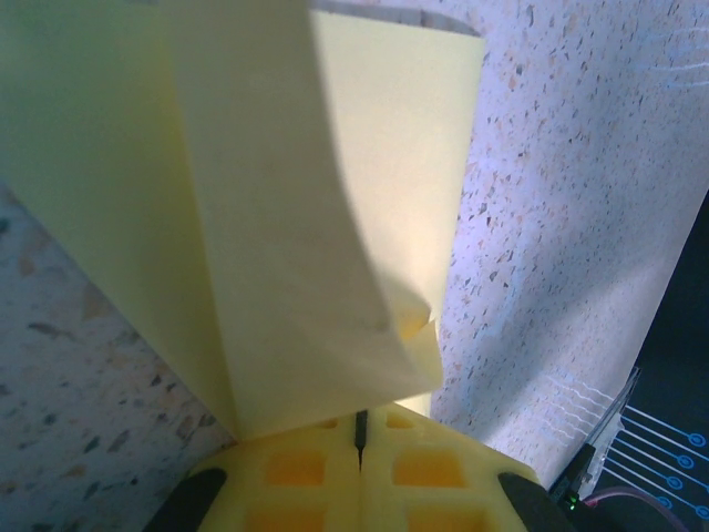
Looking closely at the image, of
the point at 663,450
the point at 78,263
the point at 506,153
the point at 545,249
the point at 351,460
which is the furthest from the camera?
the point at 663,450

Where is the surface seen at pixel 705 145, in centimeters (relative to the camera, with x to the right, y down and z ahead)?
(27.5, -9.4, 33.5)

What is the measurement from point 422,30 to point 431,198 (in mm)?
30

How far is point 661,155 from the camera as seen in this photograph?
0.235 meters

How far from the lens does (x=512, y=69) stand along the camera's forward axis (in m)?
0.094

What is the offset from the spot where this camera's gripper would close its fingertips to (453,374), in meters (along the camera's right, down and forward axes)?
(0.028, -0.002, 0.035)

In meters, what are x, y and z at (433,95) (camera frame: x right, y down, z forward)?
(0.014, -0.030, 0.076)

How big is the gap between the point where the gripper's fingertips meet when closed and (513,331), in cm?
8.4

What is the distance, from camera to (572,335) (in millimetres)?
225

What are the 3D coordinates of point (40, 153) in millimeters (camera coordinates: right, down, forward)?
(-29, -10, 40)

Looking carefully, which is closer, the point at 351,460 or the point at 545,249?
the point at 351,460

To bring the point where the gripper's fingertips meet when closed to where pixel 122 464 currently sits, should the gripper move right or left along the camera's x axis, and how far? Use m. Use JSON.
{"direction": "left", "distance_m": 0.032}

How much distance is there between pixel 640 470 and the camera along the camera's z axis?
0.595 metres

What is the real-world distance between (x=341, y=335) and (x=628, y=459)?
0.710 m

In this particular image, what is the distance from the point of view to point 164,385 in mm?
58

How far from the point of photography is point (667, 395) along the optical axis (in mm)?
561

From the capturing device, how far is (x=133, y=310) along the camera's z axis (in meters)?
0.051

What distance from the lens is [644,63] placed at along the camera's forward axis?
158 mm

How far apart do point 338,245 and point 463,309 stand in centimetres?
6.1

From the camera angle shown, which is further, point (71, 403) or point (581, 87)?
point (581, 87)

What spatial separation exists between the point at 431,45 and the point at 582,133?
8.9cm

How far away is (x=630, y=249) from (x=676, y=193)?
9.6 centimetres

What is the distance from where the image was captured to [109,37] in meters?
0.040

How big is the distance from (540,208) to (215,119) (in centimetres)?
11.0

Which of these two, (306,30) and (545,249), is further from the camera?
(545,249)

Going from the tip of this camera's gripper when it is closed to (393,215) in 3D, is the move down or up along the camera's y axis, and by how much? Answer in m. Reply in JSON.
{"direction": "up", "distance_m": 0.043}

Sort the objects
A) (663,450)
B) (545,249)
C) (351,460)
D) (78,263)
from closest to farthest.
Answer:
(78,263)
(351,460)
(545,249)
(663,450)
